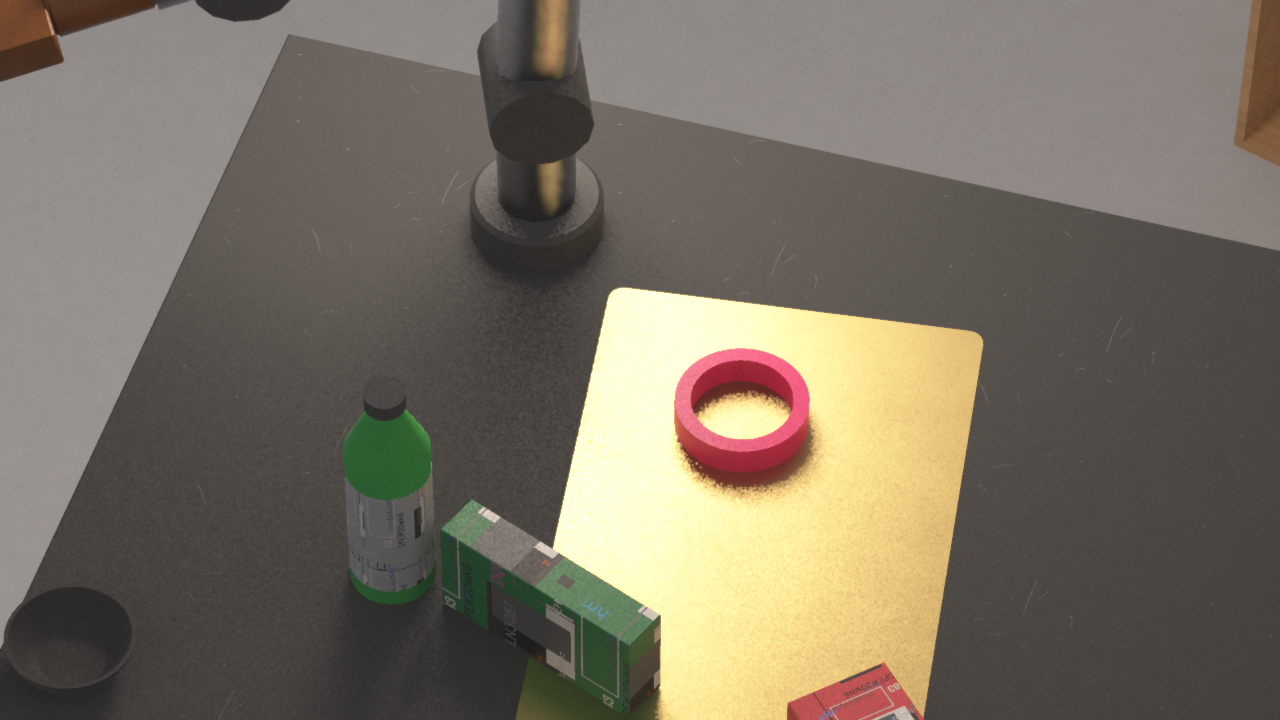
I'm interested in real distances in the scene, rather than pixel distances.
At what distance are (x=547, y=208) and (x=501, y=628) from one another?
374 millimetres

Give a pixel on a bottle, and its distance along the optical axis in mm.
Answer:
[389,498], 3848 mm

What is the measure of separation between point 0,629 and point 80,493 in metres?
1.141

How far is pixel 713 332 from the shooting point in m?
4.107

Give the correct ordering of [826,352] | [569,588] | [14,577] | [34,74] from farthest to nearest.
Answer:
[34,74] → [14,577] → [826,352] → [569,588]

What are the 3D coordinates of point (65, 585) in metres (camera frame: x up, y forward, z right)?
(-0.160, 3.909, -0.409)

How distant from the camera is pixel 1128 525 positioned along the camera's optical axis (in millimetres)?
3989

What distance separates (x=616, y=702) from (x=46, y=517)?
1447 millimetres

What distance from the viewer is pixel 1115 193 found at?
5.483 meters

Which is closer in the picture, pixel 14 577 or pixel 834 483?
pixel 834 483

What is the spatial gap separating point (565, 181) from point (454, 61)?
150.1cm

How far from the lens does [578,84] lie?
4.034 meters

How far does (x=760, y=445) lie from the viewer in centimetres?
400.5

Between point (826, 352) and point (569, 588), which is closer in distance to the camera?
point (569, 588)

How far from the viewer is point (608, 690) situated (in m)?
3.866

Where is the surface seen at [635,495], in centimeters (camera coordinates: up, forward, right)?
(-9.9, 400.5, -0.3)

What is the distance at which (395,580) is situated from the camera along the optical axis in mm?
3918

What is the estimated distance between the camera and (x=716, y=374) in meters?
4.063
